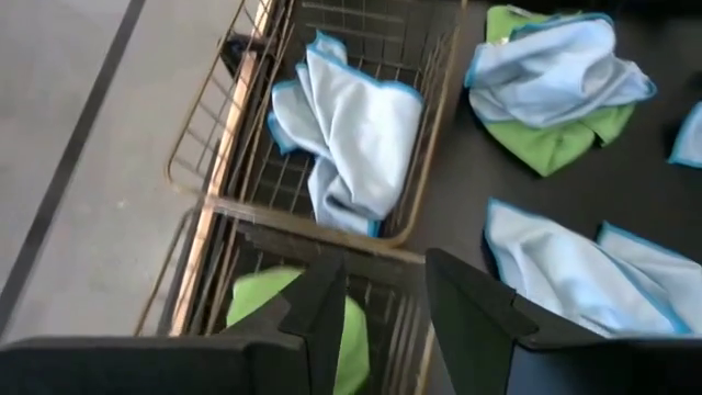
The distance from the camera to the surface at 151,121 is 1.46 m.
The camera is separated from the surface at 557,64 by 0.35 m.
Relative to the camera, the surface at 551,301 sits at a depth of 0.33 m.
